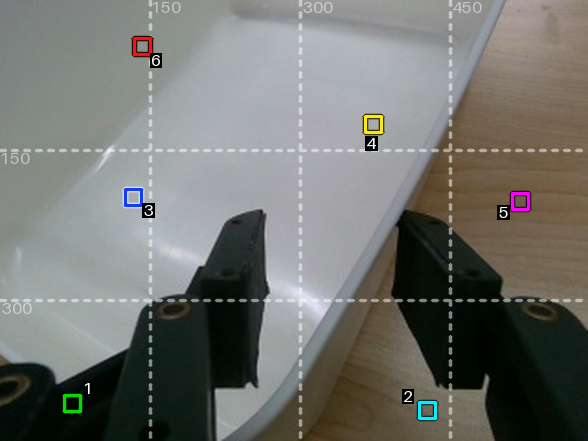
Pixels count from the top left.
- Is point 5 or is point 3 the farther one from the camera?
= point 3
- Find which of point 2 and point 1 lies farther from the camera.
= point 2
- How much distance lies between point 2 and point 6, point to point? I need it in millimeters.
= 253
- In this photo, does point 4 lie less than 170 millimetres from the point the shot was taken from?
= No.
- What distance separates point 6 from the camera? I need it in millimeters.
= 250
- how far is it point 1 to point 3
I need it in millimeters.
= 173
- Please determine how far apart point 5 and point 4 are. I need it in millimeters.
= 85
